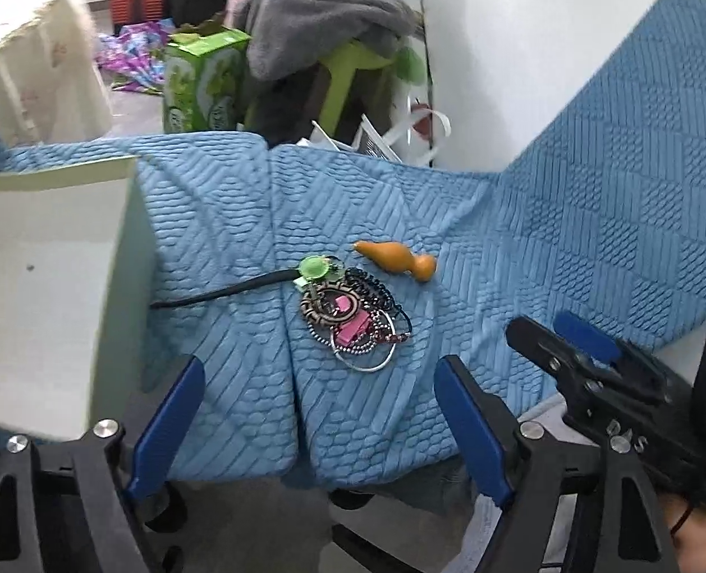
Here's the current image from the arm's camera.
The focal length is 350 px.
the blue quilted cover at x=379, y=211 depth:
15 in
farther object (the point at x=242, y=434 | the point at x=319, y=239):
the point at x=319, y=239
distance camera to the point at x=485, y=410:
4 in
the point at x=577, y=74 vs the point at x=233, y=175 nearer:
the point at x=233, y=175
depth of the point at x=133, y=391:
7 in
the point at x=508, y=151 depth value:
23 in
